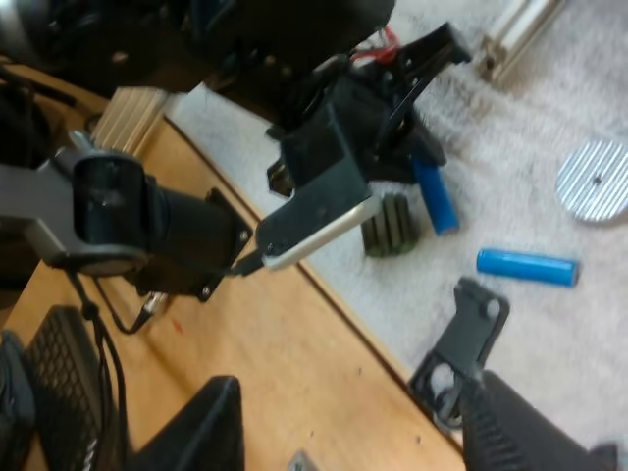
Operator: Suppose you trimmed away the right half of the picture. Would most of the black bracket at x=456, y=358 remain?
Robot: No.
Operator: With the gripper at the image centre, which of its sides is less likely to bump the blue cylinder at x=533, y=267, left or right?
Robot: Left.
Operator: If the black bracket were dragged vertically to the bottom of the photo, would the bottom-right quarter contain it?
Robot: Yes.
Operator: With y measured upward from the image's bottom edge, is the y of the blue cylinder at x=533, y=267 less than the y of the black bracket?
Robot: No.
